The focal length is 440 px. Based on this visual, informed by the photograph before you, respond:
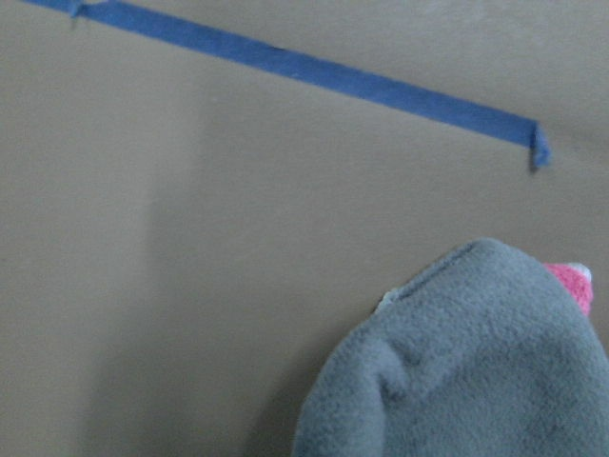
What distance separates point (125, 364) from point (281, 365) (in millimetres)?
66

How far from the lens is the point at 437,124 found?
0.168m

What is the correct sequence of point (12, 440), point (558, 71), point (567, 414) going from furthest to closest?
point (12, 440)
point (558, 71)
point (567, 414)

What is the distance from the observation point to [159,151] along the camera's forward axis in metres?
0.175

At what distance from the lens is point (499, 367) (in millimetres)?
136

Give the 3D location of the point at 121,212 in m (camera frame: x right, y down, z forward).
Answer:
(-0.075, -0.006, 0.179)

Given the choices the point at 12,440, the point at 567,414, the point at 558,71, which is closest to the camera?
the point at 567,414

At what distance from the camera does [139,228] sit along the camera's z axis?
17.9 cm

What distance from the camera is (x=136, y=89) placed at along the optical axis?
17.3cm

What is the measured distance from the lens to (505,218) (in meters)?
0.169

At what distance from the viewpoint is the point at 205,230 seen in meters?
0.177

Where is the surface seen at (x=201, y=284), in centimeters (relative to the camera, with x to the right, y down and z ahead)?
(-4.3, 2.3, 18.0)

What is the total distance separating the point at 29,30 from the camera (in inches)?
6.76

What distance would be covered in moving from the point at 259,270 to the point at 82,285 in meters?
0.075

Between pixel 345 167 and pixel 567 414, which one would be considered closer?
pixel 567 414

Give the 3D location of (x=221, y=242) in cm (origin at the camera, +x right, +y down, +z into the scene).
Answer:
(-3.4, 0.6, 17.7)

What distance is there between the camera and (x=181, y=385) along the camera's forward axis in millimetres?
186

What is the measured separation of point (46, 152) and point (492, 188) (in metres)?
0.178

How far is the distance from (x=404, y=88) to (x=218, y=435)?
162 mm

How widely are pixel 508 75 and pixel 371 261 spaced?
0.284 feet

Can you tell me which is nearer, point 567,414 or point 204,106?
point 567,414
